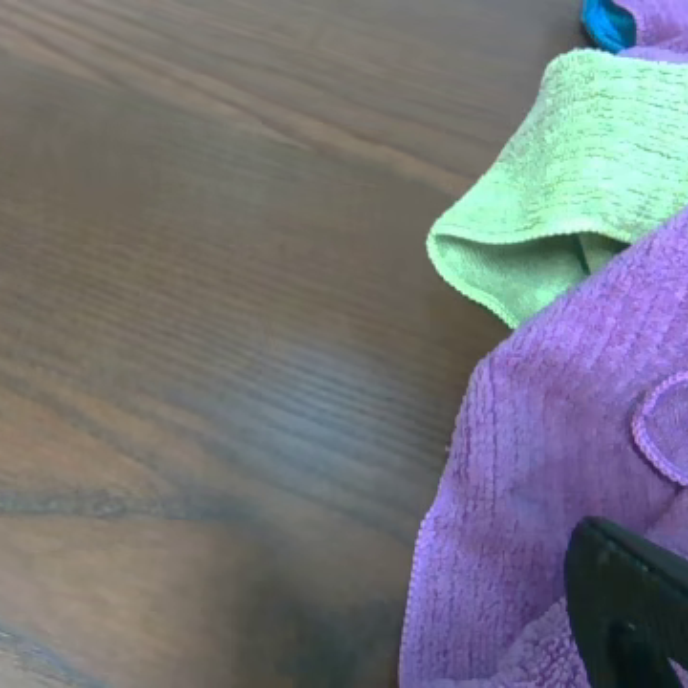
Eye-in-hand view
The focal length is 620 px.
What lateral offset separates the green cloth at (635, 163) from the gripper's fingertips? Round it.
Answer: Looks like 14 centimeters to the right.
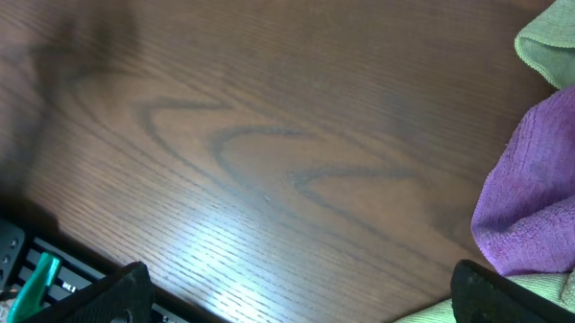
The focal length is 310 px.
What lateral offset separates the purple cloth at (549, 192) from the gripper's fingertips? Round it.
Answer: Looks like 21 centimeters to the right.
